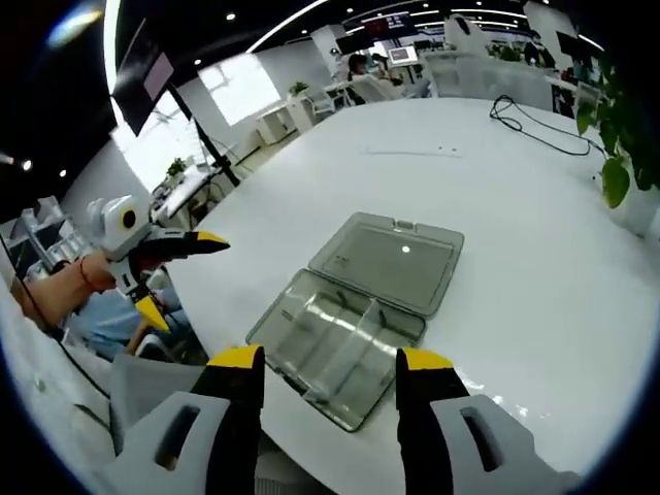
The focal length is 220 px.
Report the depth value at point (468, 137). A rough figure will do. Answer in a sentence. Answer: The camera is separated from point (468, 137) by 41 cm.
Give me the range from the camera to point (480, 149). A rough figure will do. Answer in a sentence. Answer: The camera is separated from point (480, 149) by 36 cm.
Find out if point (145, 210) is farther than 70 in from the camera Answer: Yes
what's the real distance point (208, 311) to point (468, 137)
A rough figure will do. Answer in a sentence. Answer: Measured in 3D, the distance from point (208, 311) to point (468, 137) is 70 cm.
